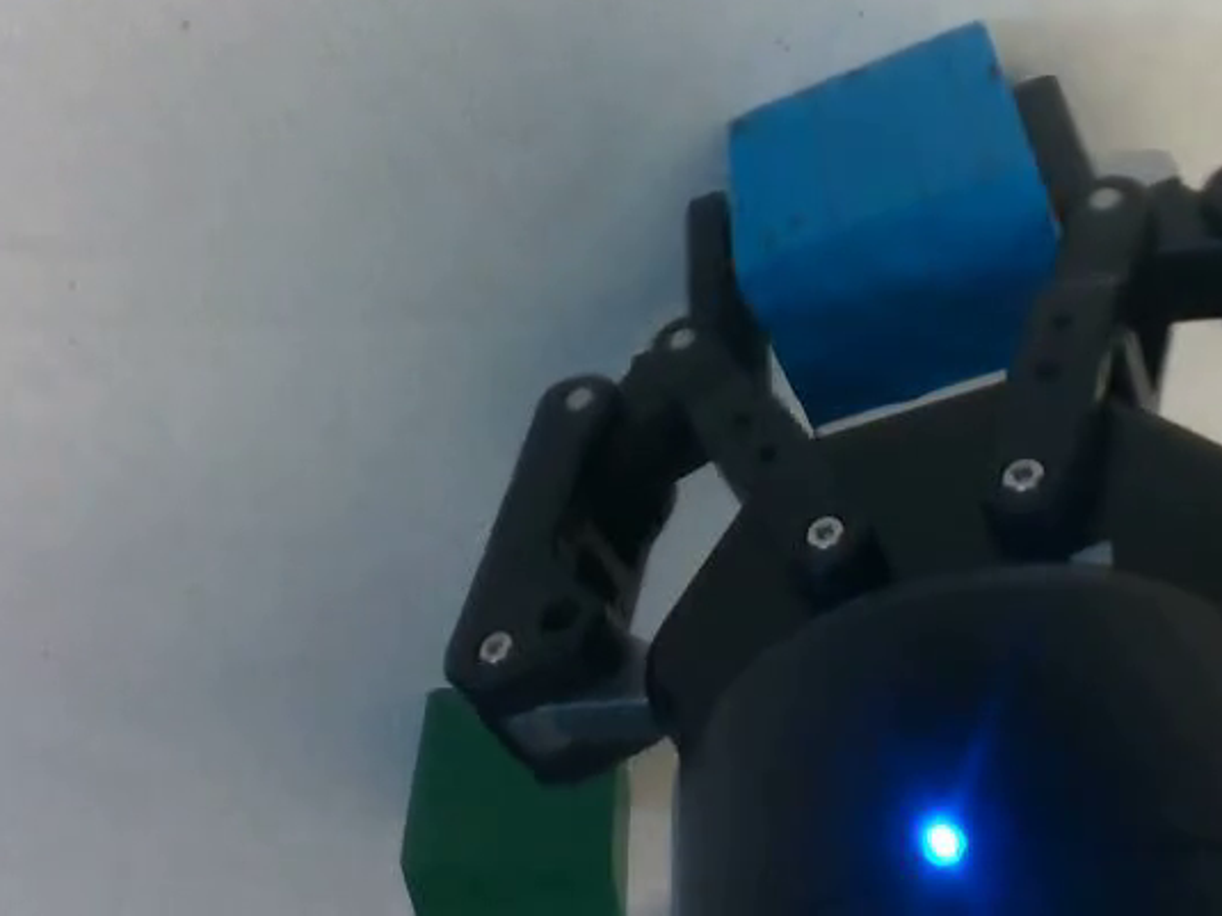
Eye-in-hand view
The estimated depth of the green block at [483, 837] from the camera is 32.6 centimetres.
